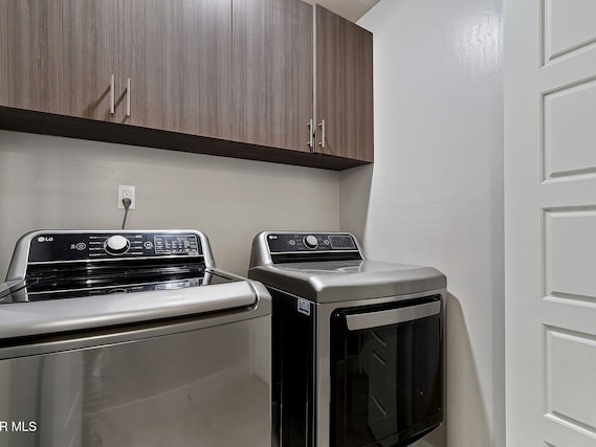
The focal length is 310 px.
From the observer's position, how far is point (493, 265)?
1.22 metres

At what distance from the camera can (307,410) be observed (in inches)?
41.5

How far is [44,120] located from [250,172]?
0.89m

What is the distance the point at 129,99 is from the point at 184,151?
0.42 m

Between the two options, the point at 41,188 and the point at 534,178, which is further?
the point at 41,188

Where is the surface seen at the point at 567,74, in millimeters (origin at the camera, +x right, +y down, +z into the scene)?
(822, -454, 946)

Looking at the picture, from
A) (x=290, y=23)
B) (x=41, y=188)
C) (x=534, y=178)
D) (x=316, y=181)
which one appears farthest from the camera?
(x=316, y=181)

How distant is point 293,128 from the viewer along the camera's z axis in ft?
4.91

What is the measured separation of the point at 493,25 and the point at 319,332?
53.7 inches

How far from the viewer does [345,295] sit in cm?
106

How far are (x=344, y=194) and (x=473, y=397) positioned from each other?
124 cm

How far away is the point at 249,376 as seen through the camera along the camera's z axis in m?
0.84

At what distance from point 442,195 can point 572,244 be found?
55cm

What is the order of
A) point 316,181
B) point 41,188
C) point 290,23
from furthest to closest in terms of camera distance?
point 316,181 → point 290,23 → point 41,188

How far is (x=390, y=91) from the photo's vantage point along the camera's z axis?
65.7 inches

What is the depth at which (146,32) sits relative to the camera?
3.82 feet

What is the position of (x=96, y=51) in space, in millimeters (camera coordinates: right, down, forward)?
(-700, -598, 1083)

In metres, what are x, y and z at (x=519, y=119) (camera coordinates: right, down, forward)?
(0.76, -0.36, 1.07)

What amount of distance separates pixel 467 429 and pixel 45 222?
1.93 m

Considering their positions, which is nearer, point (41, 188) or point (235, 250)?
point (41, 188)

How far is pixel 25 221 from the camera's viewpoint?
122 cm

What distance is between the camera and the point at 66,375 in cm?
63

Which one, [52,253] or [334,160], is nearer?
[52,253]
